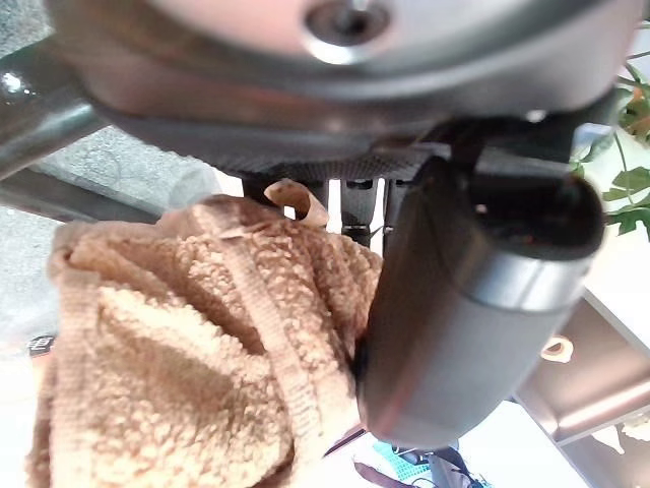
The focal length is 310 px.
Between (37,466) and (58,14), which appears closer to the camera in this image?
(58,14)

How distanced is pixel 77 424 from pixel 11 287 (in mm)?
909

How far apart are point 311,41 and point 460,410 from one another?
0.081m

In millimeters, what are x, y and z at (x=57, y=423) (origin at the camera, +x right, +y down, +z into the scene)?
(-66, 39, 70)

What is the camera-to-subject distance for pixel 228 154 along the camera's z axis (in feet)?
0.212

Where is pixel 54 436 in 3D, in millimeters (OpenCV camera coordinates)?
(-66, 42, 70)

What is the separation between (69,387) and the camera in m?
0.074

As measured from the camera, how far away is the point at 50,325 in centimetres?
80.7

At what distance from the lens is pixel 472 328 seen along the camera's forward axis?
0.187ft

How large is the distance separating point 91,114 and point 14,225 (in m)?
0.579

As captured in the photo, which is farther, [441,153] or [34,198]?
[34,198]

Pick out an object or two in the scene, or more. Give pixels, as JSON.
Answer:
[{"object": "cloth", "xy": [183, 356]}]

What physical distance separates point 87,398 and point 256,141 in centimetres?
7.4

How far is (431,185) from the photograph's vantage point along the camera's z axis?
5.7 cm

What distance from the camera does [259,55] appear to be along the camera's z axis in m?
0.047

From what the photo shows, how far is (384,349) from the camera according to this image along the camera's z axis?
75mm

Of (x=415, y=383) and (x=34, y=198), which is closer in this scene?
(x=415, y=383)

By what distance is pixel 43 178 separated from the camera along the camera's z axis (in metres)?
0.522
